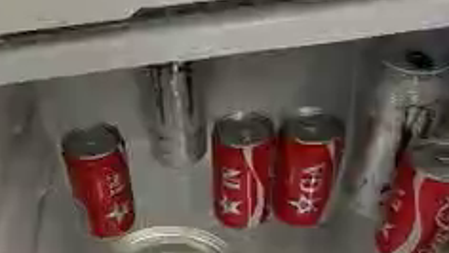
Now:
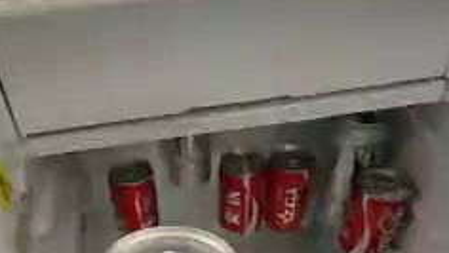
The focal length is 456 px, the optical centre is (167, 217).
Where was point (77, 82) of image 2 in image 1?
out of view
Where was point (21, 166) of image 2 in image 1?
out of view
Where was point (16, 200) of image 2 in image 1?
out of view
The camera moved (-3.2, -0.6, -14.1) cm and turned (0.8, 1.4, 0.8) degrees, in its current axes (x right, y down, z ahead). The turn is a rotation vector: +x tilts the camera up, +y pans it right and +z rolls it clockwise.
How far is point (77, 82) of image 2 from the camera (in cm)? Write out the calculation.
Match in image 1: out of view, so can't triangulate
Depth ≈ 31.0 cm
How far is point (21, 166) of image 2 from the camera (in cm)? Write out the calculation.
Match in image 1: out of view, so can't triangulate
Depth ≈ 36.5 cm
